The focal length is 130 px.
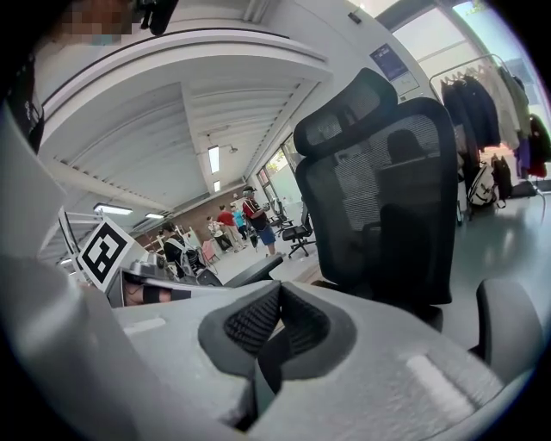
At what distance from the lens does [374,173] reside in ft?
0.976

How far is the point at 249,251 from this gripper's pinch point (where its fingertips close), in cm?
414.4

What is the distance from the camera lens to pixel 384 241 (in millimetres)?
305

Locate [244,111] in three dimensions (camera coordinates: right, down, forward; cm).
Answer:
(-60.8, -193.5, 195.3)

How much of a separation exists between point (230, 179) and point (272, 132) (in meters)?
2.537

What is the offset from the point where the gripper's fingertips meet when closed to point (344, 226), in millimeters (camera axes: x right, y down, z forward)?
(236, -22, 308)

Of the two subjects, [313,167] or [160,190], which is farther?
[160,190]

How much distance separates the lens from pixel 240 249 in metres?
4.554

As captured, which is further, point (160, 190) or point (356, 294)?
point (160, 190)

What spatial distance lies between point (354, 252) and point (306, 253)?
208.7 centimetres

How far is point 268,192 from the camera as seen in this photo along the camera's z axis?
4711 mm

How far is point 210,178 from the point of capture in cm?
384.2

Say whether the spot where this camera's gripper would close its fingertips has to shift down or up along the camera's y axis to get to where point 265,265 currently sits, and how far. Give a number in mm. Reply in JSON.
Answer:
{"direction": "down", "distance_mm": 110}

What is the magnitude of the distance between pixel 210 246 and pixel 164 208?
2323mm

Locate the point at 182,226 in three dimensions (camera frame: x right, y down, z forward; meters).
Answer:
(-3.929, 0.380, 4.672)

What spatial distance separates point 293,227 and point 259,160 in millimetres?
2913

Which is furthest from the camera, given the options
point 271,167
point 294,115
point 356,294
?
point 271,167

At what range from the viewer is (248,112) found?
202.0cm

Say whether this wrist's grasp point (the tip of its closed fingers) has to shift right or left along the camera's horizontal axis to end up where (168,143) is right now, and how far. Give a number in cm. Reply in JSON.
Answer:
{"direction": "left", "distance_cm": 188.7}

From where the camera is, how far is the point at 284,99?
6.615 ft

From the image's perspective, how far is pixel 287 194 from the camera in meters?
3.847

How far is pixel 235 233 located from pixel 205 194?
2143 millimetres

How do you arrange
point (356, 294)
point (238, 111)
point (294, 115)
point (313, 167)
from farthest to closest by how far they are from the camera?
1. point (294, 115)
2. point (238, 111)
3. point (313, 167)
4. point (356, 294)

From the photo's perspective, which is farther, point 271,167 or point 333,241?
point 271,167

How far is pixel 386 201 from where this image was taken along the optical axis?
0.285m

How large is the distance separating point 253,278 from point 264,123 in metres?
3.268

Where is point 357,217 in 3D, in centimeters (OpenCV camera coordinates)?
(24.9, -0.1, 36.8)
